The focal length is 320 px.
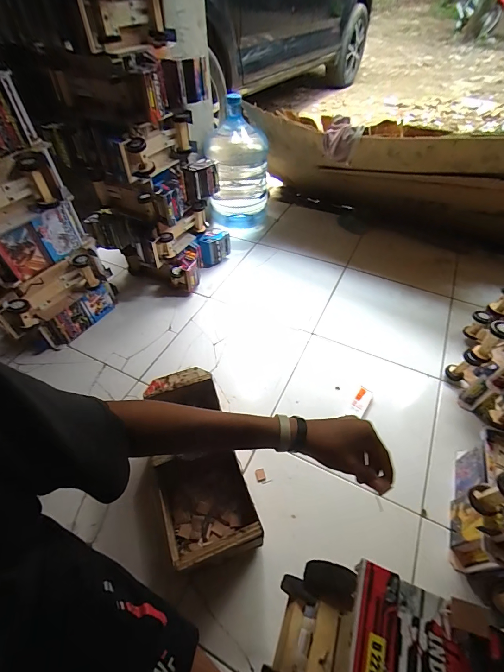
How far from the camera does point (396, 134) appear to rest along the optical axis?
0.99 metres

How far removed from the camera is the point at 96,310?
3.500 ft

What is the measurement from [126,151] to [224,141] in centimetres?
51.0

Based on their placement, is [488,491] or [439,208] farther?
[439,208]

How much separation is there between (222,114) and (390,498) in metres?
2.05

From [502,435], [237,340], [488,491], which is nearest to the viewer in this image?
[488,491]

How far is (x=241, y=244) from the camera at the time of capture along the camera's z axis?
4.636 feet

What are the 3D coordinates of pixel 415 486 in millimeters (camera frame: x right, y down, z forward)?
(386, 356, 751)

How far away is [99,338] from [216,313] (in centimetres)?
39.4

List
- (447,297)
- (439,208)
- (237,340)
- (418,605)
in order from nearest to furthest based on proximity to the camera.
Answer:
(418,605), (237,340), (447,297), (439,208)

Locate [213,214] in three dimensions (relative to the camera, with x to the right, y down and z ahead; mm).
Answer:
(-179, -562, 1477)

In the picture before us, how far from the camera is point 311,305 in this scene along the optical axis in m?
1.11

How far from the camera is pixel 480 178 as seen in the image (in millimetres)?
1045

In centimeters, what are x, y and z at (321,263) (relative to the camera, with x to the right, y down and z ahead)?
(27.6, -28.7, 126.9)

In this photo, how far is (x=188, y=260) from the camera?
1136 millimetres

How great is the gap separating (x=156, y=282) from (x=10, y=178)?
54.7 centimetres

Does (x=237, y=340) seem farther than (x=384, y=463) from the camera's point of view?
Yes

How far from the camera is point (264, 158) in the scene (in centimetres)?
127.9

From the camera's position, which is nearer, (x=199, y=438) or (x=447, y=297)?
(x=199, y=438)

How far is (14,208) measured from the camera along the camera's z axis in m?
0.75

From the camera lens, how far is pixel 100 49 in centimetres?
78.9

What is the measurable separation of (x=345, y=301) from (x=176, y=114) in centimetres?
79.8

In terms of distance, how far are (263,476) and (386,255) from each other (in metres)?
1.02
